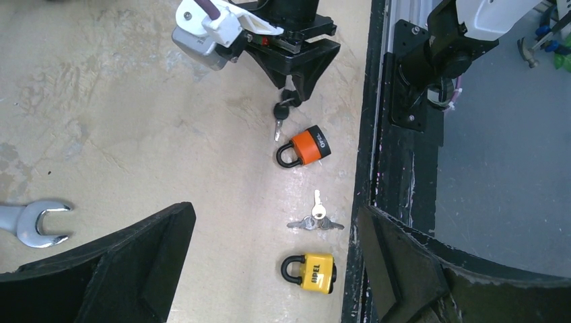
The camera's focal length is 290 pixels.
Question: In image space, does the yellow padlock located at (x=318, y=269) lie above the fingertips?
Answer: No.

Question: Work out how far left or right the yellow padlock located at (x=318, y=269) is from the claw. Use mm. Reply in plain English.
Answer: The lateral offset of the yellow padlock located at (x=318, y=269) from the gripper fingertips is 43 mm to the right.

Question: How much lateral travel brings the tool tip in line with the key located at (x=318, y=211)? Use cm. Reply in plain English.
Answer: The left/right gap between the gripper fingers and the key located at (x=318, y=211) measures 4.7 cm to the right.

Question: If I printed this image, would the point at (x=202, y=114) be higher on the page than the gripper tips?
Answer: Yes.

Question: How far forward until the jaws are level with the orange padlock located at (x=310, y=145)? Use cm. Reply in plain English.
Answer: The along-axis distance from the fingertips to the orange padlock located at (x=310, y=145) works out to 20.0 cm.

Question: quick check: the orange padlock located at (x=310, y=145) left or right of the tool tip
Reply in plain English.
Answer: With respect to the fingers, the orange padlock located at (x=310, y=145) is located on the right.

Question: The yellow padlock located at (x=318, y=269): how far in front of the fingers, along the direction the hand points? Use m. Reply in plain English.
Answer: Projected onto the approach axis, the distance from the fingertips to the yellow padlock located at (x=318, y=269) comes to 0.061 m.

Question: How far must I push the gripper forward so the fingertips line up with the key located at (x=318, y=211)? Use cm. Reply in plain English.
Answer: Counting only the direction the gripper points, the key located at (x=318, y=211) is ahead of the jaw tips by 13.7 cm.

